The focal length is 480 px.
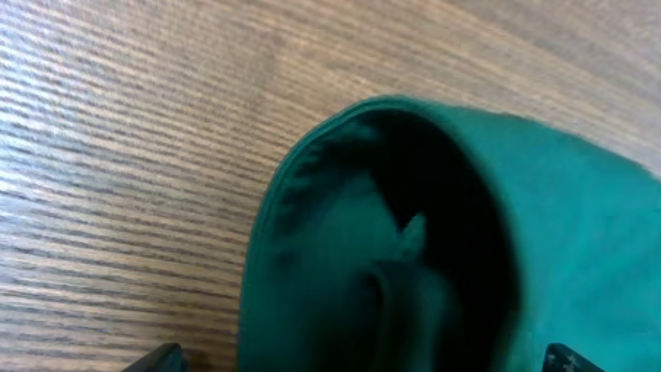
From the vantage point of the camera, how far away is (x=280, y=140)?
12.8cm

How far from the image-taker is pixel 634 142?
20.0 cm

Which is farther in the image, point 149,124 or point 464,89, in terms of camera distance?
point 464,89

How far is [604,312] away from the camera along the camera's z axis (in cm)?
15.8

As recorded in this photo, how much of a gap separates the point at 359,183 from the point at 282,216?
0.074ft

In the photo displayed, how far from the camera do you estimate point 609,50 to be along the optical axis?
197 millimetres

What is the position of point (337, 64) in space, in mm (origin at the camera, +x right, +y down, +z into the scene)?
(2, -35, 138)

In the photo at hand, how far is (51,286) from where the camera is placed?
0.103 meters

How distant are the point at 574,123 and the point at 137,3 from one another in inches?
6.24

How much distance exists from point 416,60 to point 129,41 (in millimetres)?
83

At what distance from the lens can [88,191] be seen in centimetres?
10.8

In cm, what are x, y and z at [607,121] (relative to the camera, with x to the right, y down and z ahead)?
(11.8, -2.7, 19.2)

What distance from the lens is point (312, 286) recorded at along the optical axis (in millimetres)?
125

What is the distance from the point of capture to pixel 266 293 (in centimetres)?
12.1

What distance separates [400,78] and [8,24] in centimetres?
9.9

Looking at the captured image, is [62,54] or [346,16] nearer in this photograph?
[62,54]

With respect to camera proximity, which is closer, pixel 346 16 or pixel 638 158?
pixel 346 16

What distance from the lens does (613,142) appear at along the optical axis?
0.193 meters

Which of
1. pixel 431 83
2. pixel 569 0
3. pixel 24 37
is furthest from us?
pixel 569 0

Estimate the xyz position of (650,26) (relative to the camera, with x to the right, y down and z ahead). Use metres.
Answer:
(0.151, -0.075, 0.213)

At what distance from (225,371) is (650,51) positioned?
8.94 inches

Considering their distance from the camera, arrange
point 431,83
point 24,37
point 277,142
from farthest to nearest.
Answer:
point 431,83 → point 277,142 → point 24,37

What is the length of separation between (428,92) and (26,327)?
0.400ft
